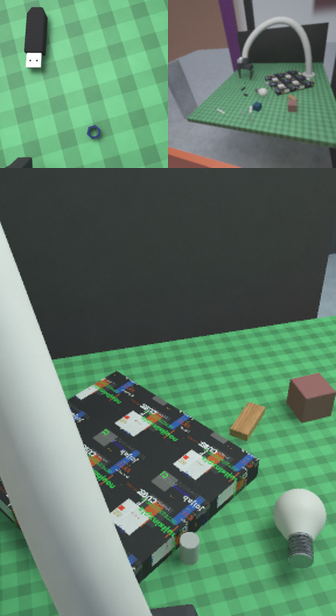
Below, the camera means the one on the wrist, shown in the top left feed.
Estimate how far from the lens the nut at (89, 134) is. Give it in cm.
16 centimeters
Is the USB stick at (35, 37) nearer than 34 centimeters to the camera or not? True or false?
true
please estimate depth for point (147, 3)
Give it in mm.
182 millimeters
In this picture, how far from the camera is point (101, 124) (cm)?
16 centimeters
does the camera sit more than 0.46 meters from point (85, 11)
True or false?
false
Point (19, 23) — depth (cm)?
19 centimeters
